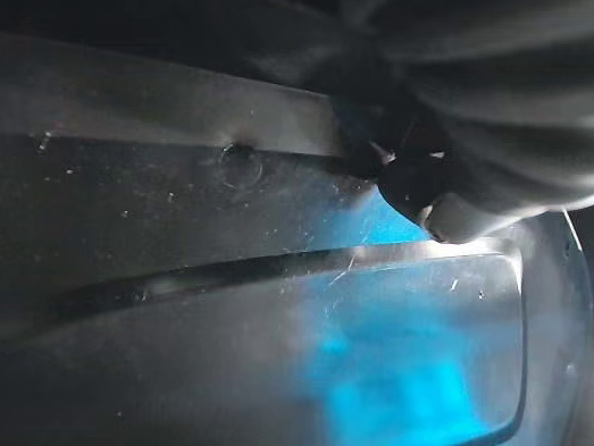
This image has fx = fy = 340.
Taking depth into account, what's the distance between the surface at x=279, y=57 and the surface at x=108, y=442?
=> 10.2 centimetres
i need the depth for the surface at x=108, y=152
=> 8.9 centimetres
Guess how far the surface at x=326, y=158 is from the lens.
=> 10.6 centimetres
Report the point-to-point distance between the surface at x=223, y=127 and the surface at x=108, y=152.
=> 2.8 centimetres
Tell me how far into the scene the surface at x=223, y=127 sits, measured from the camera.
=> 9.6 centimetres
